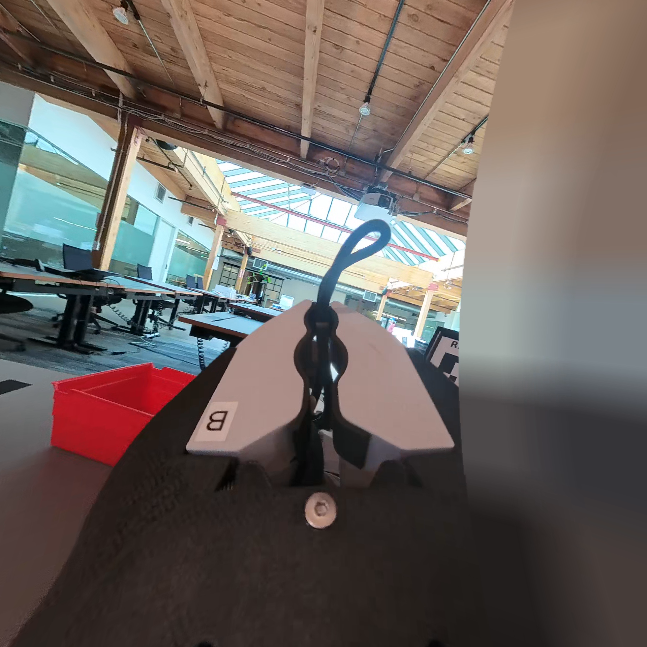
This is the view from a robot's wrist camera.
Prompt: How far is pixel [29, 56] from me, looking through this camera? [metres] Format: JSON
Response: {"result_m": 3.58}

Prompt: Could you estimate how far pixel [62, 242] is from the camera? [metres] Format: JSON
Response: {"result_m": 4.68}

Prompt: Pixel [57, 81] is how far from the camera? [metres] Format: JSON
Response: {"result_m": 3.73}

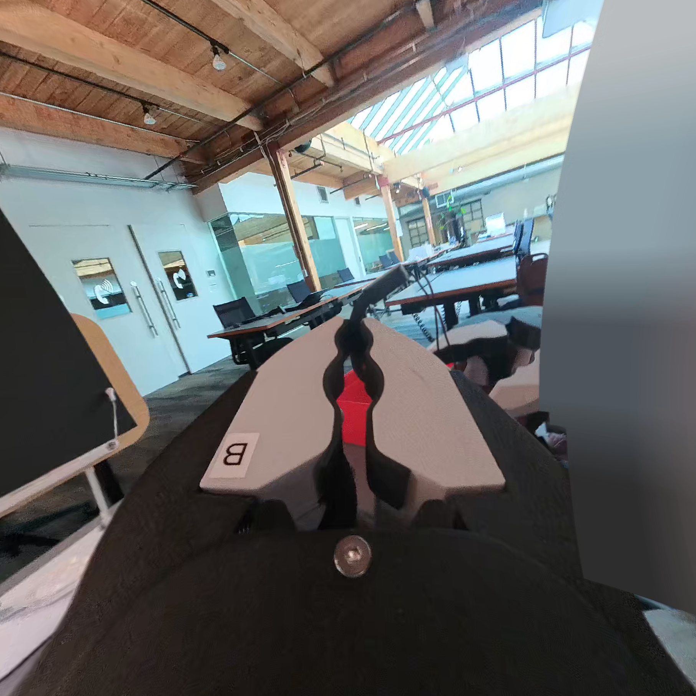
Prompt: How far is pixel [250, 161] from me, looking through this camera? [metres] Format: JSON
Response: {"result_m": 4.86}

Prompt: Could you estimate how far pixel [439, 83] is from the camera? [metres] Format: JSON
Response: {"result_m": 4.73}

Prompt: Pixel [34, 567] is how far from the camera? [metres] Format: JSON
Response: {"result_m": 0.51}

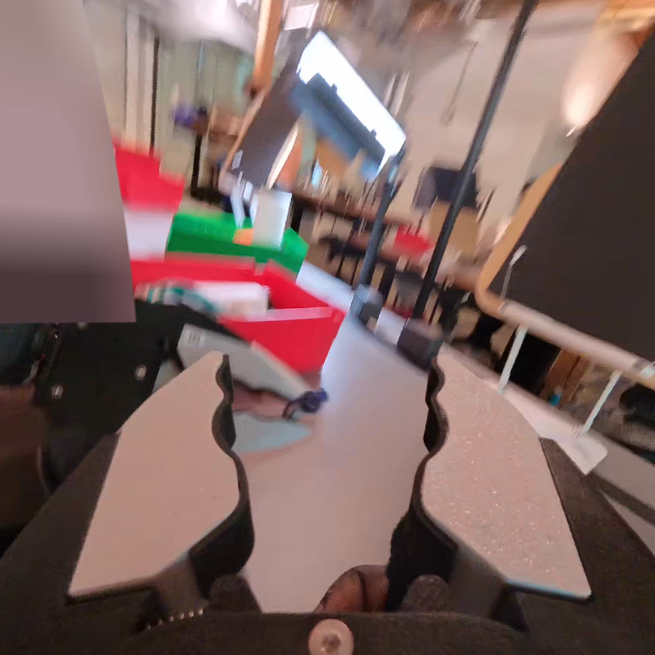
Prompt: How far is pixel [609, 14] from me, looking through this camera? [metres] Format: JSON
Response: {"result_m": 4.15}

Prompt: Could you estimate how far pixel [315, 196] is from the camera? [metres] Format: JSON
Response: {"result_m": 2.84}

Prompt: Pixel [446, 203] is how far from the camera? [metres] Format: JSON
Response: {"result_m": 2.17}

